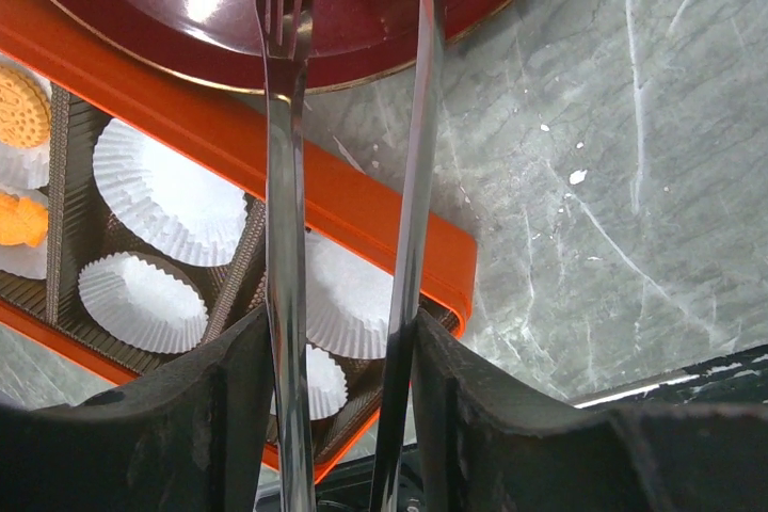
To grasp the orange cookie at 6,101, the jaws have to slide left.
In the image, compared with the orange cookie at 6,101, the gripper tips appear lower.
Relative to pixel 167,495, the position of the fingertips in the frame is higher.
